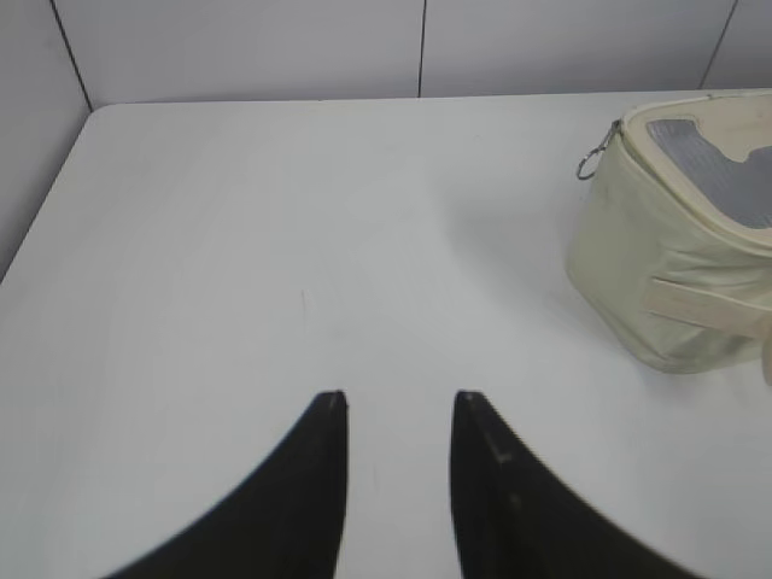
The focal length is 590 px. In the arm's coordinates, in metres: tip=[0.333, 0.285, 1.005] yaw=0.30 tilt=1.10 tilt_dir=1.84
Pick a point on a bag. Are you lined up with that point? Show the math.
Bag: pixel (676, 253)
Where the gripper would land, going straight down: below the image
Gap right in the image: about 0.173 m
Gap up in the image: about 0.187 m
Image right, in the arm's axes = (cos(yaw), sin(yaw)) = (cos(0.30), sin(0.30)) = (0.955, 0.296)
Image up, in the arm's axes = (-sin(yaw), cos(yaw)) = (-0.296, 0.955)
Move = gap right * image right + gap up * image up = 0.173 * (0.955, 0.296) + 0.187 * (-0.296, 0.955) = (0.110, 0.230) m
New position = tip + move = (0.333, 0.285) + (0.110, 0.230) = (0.443, 0.515) m
Length of the move = sqrt(0.110^2 + 0.230^2) = 0.255 m
Lined up (within 0.02 m)? 0.255 >= 0.02, so no
